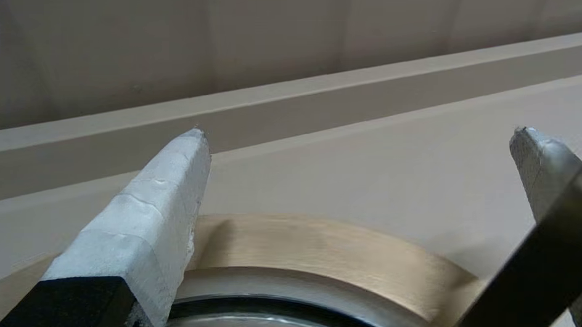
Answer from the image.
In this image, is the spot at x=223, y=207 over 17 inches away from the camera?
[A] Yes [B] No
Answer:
[B]
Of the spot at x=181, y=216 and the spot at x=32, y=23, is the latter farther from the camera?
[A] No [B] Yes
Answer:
[B]
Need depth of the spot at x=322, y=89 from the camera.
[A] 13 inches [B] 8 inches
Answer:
[B]
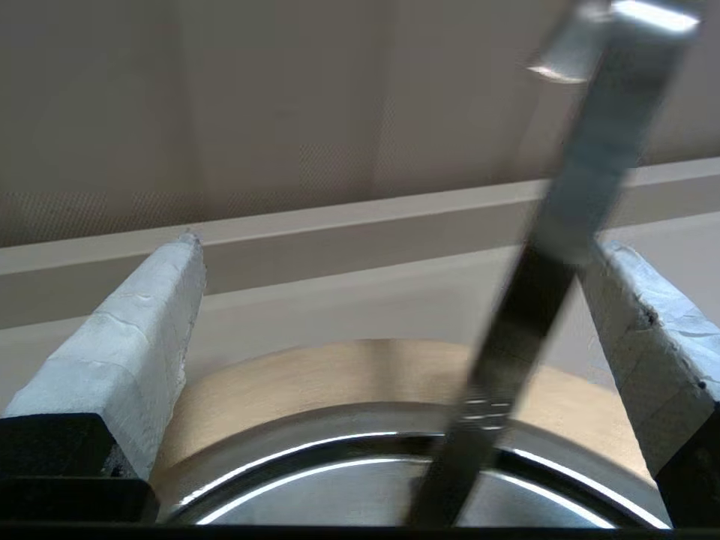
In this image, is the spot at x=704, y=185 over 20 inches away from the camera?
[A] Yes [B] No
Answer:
[B]
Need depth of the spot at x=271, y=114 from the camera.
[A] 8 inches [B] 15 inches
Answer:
[A]
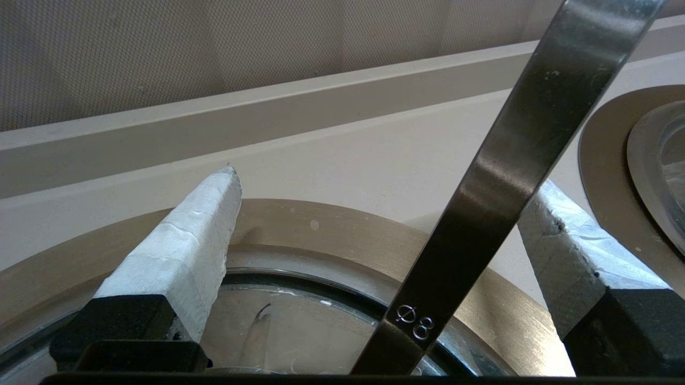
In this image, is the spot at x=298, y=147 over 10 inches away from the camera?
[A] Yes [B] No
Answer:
[B]
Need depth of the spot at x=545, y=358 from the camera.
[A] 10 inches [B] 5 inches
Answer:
[B]
